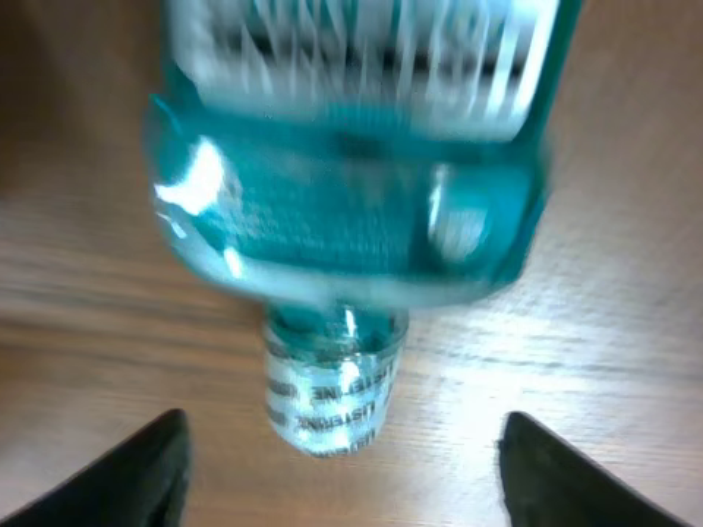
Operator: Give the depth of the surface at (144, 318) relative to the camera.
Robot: 5.3 inches
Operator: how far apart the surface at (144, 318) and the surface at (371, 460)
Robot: 3.5 inches
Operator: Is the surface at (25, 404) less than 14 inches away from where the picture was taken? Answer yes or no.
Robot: yes
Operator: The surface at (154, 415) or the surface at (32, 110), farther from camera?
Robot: the surface at (154, 415)
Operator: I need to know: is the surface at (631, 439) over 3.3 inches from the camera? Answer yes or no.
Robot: yes
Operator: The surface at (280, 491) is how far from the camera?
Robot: 6.7 inches
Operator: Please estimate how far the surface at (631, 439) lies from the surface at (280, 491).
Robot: 4.7 inches
